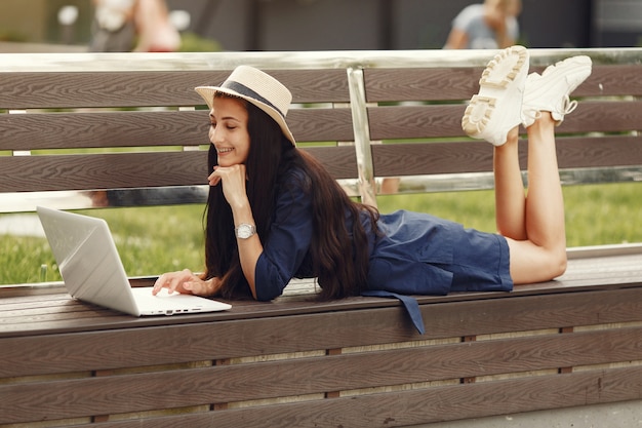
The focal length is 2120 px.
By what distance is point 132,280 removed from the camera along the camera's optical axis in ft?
24.9

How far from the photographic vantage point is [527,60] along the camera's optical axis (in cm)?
749

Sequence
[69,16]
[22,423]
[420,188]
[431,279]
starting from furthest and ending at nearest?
[69,16] > [420,188] > [431,279] > [22,423]

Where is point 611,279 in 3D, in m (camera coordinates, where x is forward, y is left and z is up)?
(7.49, -1.03, -0.23)

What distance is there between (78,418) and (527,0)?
2061 centimetres

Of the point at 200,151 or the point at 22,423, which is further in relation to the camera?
the point at 200,151

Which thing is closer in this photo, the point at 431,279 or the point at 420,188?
the point at 431,279

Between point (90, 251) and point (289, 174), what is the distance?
87 cm

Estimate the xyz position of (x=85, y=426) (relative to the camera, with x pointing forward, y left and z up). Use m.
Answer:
(5.98, 0.66, -0.60)

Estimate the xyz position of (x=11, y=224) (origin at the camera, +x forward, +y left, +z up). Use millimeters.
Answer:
(11429, 1668, -55)

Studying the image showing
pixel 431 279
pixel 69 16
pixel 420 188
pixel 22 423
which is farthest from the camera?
pixel 69 16

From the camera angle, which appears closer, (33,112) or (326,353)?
(326,353)

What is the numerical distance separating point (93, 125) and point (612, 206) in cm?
671

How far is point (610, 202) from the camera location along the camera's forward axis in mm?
14170

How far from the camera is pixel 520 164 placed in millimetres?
9137

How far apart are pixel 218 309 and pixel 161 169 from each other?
5.56ft

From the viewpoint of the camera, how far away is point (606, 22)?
26540 mm

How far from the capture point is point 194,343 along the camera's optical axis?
619 cm

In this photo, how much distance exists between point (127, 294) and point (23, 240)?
15.0 feet

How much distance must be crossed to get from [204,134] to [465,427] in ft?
5.92

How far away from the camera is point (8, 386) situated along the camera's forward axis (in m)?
5.85

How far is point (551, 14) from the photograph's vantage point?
26.2 meters

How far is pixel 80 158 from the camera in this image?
7759 millimetres
